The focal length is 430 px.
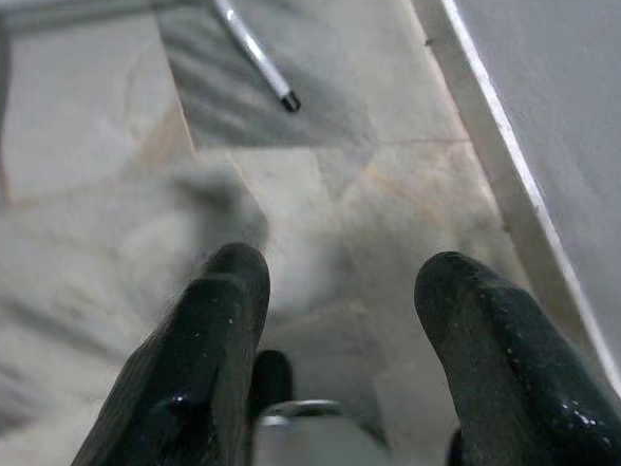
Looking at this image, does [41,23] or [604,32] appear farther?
[41,23]

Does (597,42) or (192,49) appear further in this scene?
(192,49)

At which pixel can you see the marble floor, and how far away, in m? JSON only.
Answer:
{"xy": [320, 176], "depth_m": 0.737}

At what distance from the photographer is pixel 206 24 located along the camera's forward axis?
0.78 metres

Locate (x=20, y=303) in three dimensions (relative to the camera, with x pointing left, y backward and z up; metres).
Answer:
(0.430, -0.640, -0.105)

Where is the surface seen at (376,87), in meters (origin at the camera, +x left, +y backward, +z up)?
(-0.123, -0.794, 0.271)

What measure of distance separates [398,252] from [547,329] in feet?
2.19

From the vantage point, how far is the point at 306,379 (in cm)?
65.8

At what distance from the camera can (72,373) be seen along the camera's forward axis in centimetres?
62.6

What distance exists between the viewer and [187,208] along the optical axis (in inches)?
27.42

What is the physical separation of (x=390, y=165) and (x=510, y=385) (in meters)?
0.72

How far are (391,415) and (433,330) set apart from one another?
630 millimetres

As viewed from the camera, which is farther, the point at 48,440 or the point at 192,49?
the point at 192,49

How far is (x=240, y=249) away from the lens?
3.62 inches

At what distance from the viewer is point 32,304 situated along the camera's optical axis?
2.102 ft

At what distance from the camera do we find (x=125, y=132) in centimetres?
71.8

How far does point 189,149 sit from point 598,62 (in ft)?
1.96

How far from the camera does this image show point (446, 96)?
0.81 meters
